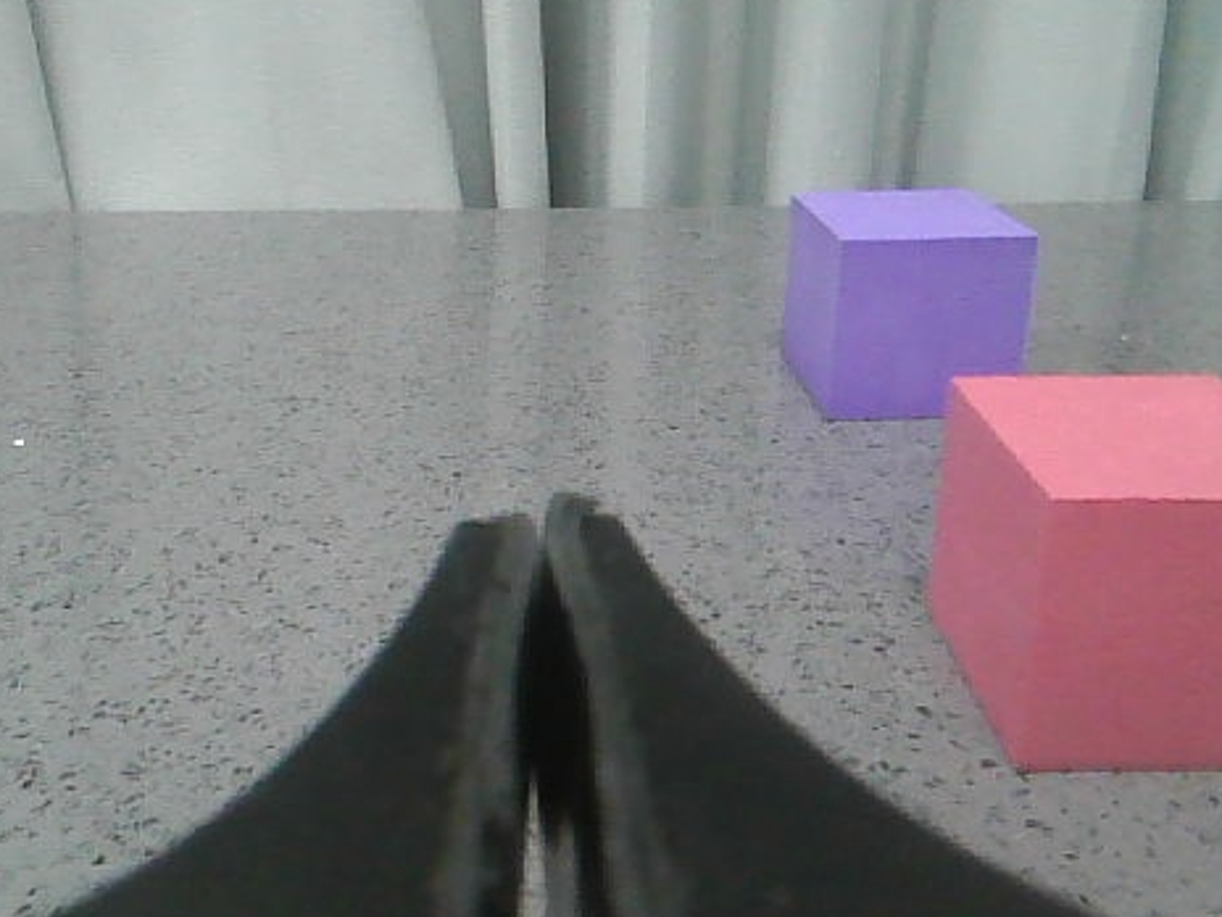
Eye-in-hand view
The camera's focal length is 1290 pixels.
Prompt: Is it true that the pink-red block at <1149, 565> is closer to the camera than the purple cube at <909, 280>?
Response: Yes.

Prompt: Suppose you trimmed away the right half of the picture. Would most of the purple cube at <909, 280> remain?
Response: No.

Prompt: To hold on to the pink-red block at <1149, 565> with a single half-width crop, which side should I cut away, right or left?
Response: Left.

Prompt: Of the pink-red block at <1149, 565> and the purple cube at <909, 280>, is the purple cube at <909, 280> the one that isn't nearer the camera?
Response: Yes.

